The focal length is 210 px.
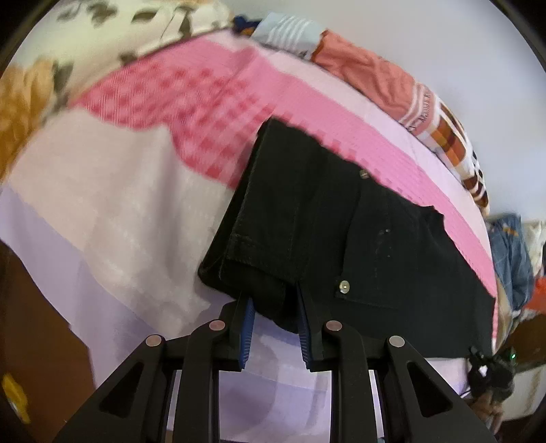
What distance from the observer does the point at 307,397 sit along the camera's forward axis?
0.399 ft

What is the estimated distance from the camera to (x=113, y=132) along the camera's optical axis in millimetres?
151

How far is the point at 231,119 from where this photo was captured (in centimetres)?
20.1

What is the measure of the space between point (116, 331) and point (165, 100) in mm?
225

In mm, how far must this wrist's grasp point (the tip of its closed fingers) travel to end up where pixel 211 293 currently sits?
44

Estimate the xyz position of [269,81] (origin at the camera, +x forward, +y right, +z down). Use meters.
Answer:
(0.269, -0.006, -0.234)

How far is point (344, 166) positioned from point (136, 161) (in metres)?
0.177

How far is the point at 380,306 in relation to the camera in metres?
0.159

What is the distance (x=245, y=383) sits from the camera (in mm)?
114

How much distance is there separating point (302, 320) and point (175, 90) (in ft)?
0.885

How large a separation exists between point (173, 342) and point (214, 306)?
0.063m

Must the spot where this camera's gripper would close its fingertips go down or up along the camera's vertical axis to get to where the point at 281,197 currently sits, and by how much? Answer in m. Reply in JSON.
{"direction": "up", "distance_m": 0.057}

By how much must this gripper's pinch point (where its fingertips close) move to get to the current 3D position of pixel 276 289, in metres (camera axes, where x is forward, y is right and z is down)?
(-0.018, 0.002, -0.002)

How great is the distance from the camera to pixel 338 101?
0.325m

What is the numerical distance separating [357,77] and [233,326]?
1.794 feet

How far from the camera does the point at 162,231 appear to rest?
0.127m

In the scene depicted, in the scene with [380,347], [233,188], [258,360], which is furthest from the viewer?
[233,188]

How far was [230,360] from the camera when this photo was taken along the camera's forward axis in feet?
0.209

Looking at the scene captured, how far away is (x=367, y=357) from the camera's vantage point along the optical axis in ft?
0.206

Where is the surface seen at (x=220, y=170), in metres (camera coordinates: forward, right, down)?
(0.176, -0.047, -0.053)

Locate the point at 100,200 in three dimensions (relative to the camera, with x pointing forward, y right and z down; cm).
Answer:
(12.6, -14.0, -2.4)

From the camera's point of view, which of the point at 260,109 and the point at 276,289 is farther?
the point at 260,109

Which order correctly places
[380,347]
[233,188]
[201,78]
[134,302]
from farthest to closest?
1. [201,78]
2. [233,188]
3. [134,302]
4. [380,347]

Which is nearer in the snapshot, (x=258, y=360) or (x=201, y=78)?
(x=258, y=360)

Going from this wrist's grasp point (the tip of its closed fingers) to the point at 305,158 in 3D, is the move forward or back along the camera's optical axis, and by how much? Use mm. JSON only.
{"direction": "forward", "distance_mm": 26}

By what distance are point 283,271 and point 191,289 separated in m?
0.065

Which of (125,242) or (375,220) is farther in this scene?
(375,220)
